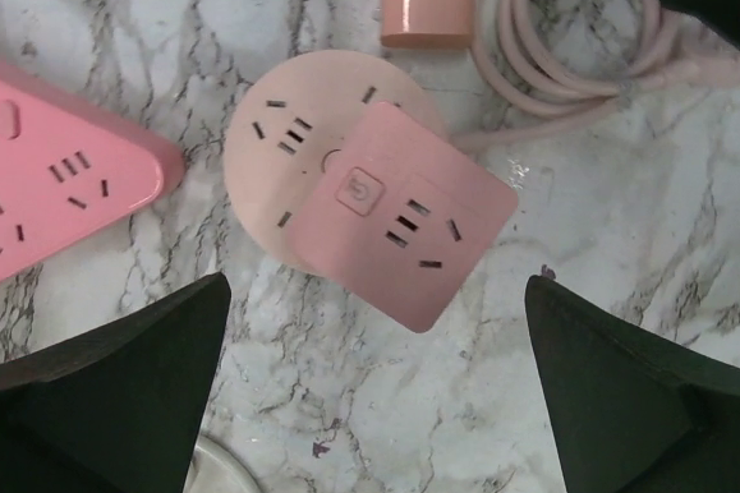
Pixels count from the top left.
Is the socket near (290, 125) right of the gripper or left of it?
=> Going by the photo, left.
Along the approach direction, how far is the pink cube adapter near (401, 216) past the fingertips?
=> 2.6 centimetres along the approach axis.
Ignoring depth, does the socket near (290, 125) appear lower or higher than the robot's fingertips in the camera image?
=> In the camera image, the socket near (290, 125) appears higher than the robot's fingertips.
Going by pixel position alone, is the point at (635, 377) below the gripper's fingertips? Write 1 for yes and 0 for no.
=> 1.
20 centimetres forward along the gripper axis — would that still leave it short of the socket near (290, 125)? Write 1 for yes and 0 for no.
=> 0
